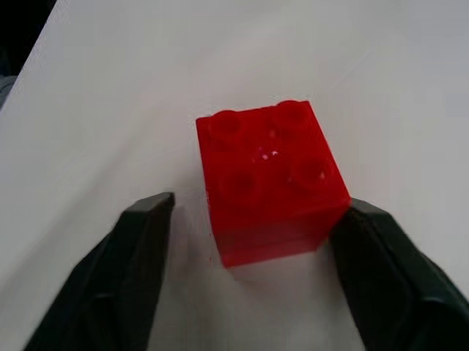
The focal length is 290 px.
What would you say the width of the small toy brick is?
About 1.3in.

